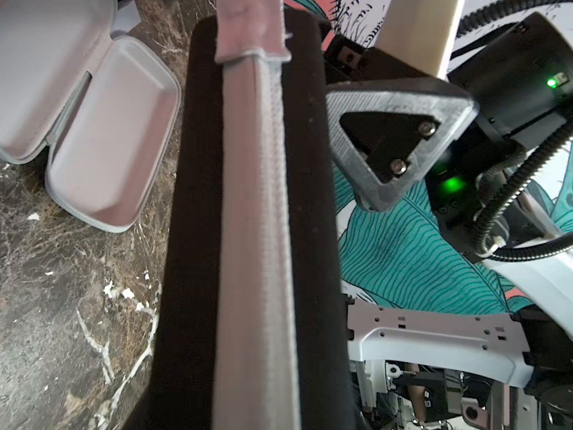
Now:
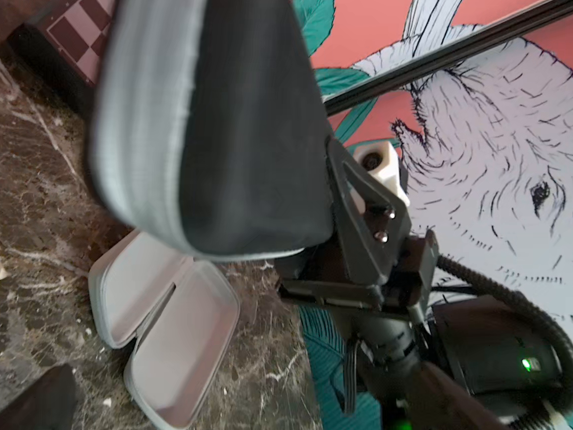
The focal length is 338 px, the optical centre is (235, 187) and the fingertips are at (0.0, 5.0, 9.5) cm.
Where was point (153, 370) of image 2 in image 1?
[82, 174]
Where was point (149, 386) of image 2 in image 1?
[78, 192]
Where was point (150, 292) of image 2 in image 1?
[55, 88]
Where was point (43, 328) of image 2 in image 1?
out of view
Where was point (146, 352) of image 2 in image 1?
[67, 158]
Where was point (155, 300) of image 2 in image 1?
[65, 97]
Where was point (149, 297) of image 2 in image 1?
[56, 95]
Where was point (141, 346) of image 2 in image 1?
[58, 153]
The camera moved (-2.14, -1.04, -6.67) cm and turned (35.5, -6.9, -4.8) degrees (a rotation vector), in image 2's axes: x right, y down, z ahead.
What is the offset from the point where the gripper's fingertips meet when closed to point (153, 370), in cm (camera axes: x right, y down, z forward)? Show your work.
Same point in image 1: (82, 174)
Lens distortion: small
Corrected for the turn = (82, 174) rotated by (-35.5, 6.9, 4.8) degrees = (100, 389)
Shift in x = 100 - 153 = -53 px
Pixels from centre = 100 - 235 = -135 px
Depth = (focal length · move right - pixels from centre · move ahead) / shift = (338 · (-2.14) - (-135) · (-6.67)) / (-53) = (-723.32 - 900.45) / (-53) = -1623.77 / (-53) = 30.6 cm
Right of the camera ≈ -7.4 cm
Down from the camera ≈ 15.5 cm
From the fingertips = (right, down, depth) - fingertips = (-7.4, 15.5, 30.6) - (0.0, 5.0, 9.5) = (-7.4, 10.5, 21.1) cm
Between the fingers? no
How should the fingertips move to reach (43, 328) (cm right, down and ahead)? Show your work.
Same point in image 1: out of view, so can't triangulate
Depth ≈ 24.2 cm
Right of the camera ≈ -13.7 cm
Down from the camera ≈ 9.5 cm
From the fingertips = (right, down, depth) - fingertips = (-13.7, 9.5, 24.2) - (0.0, 5.0, 9.5) = (-13.7, 4.5, 14.7) cm
Between the fingers? no
